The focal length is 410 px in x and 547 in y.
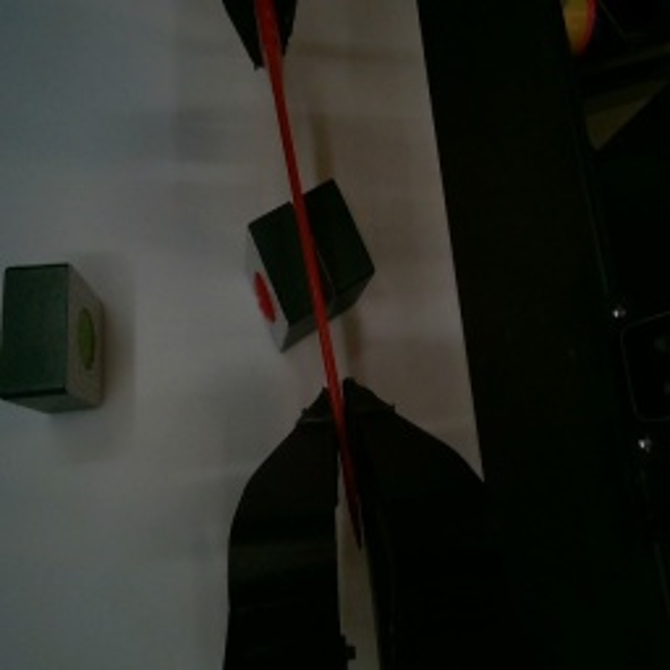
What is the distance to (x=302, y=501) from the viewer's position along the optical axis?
78mm

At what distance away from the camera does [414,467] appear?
0.085m

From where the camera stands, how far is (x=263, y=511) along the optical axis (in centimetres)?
7.6

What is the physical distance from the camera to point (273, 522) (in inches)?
2.89

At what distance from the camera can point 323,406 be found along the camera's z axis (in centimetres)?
11.8

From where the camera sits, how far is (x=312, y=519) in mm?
74

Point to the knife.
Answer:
(304, 236)
